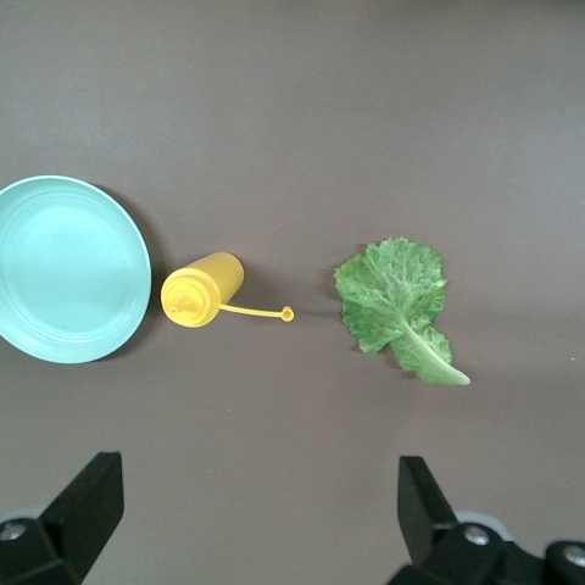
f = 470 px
Which vertical direction, in this photo, should the gripper move to put distance between itself and the mint-green plate at (59,269)?
[A] up [B] down
[B] down
The mint-green plate at (59,269) left or right of gripper?
[A] left [B] right
[A] left
Horizontal direction for moving the mint-green plate at (59,269) to the green lettuce leaf? (left/right)
[A] left [B] right
[B] right
Could you work out how the yellow squeeze bottle at (204,291) must move to reach the green lettuce leaf at (396,306), in terms of the camera's left/right, up/down and forward/back?
[A] right by 17 centimeters / down by 1 centimeter / forward by 12 centimeters [B] left by 17 centimeters / down by 1 centimeter / forward by 12 centimeters
[A] right by 17 centimeters / down by 1 centimeter / forward by 12 centimeters
